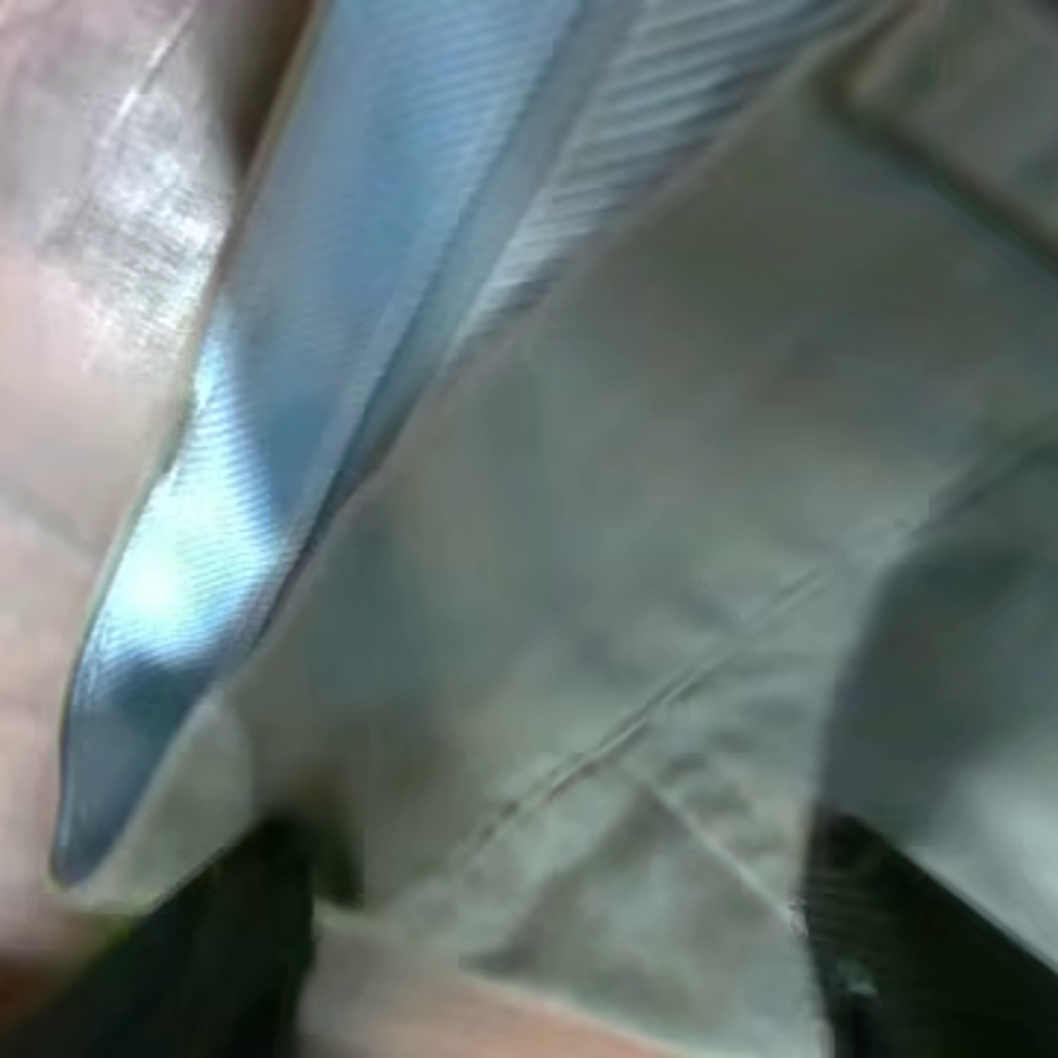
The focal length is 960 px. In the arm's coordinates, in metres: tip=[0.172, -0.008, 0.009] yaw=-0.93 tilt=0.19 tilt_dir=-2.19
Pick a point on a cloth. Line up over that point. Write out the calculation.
Cloth: pixel (936, 515)
Going straight down, the gripper lands at: (541, 753)
Offset right in the picture ≈ 0.036 m
Offset up in the picture ≈ 0.032 m
Picture right, in the arm's axes = (cos(yaw), sin(yaw)) = (cos(-0.93), sin(-0.93)) = (0.598, -0.802)
Picture up, in the arm's axes = (-sin(yaw), cos(yaw)) = (0.802, 0.598)
Move = offset right · picture right + offset up · picture up = 0.036 · (0.598, -0.802) + 0.032 · (0.802, 0.598) = (0.047, -0.010) m
New position = tip + move = (0.172, -0.008) + (0.047, -0.010) = (0.219, -0.018) m
Length of the move = √(0.047² + (-0.010)²) = 0.048 m
Lined up before moving (within 0.02 m)? 0.048 ≥ 0.02, so no
